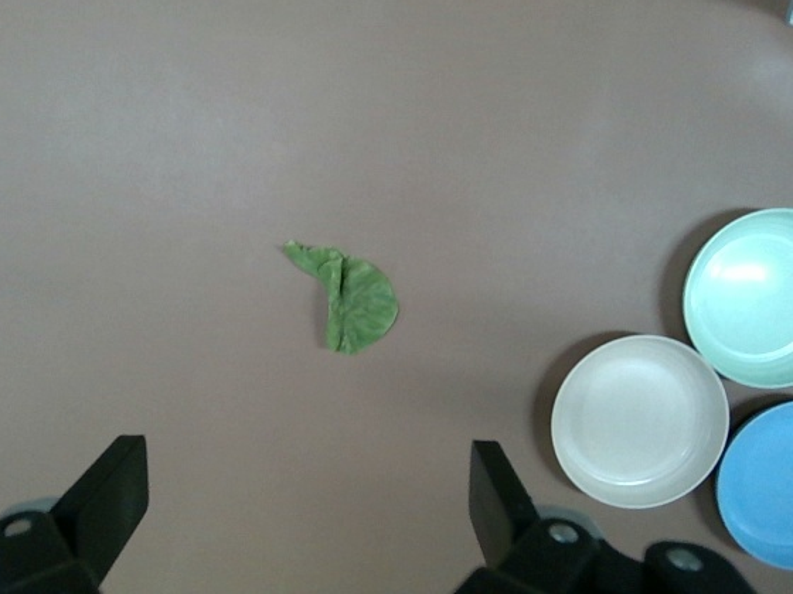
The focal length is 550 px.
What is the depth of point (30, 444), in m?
0.633
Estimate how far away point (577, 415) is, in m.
0.619
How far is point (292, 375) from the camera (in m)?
0.628
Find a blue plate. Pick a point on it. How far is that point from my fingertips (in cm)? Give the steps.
Where the fingertips would meet: pixel (309, 467), depth: about 16.4 cm
Blue plate: pixel (756, 467), depth: about 62.4 cm
Ahead = object depth - fingertip depth = 62.4 - 16.4 = 46.0 cm
Right of the fingertips: about 48.3 cm
Down from the fingertips: about 17.5 cm
Distance = sqrt(ahead^2 + right^2 + down^2) = sqrt(46.0^2 + 48.3^2 + 17.5^2) = 69.0 cm
